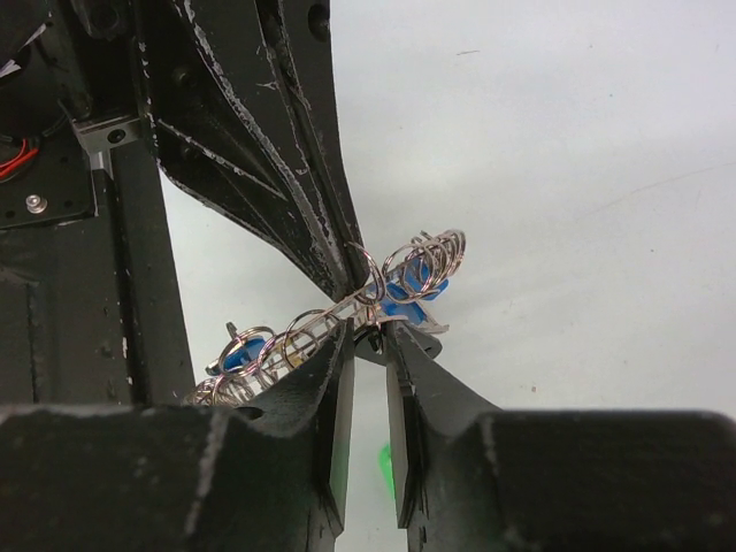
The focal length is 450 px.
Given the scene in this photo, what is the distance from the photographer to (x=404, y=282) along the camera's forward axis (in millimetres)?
177

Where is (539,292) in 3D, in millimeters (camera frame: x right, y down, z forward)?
(143, 12, 386)

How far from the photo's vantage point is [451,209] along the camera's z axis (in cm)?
40.1

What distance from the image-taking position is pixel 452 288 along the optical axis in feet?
1.236

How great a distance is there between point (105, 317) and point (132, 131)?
0.728 feet

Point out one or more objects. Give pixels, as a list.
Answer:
- green key (385,466)

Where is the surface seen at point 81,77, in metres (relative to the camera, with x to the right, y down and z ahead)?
(-0.089, -0.061, 0.135)

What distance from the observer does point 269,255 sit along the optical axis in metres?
0.364

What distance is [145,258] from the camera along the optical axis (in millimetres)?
354

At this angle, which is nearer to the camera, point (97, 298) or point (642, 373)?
point (97, 298)

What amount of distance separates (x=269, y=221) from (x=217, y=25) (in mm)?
64

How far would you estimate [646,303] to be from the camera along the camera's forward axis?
0.397m

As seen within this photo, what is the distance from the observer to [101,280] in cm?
33.6

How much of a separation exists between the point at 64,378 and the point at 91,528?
349 mm

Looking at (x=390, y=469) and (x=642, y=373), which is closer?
(x=390, y=469)

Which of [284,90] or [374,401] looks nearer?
[284,90]

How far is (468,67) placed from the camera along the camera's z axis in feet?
1.502
